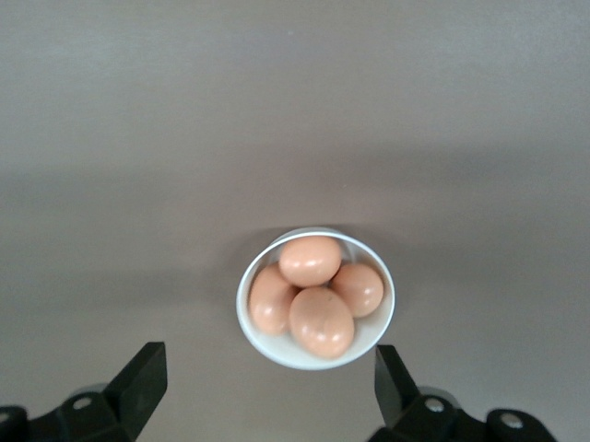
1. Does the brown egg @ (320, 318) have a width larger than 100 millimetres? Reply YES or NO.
NO
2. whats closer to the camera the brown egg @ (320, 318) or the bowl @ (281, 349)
the brown egg
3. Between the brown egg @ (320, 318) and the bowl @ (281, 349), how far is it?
65 millimetres
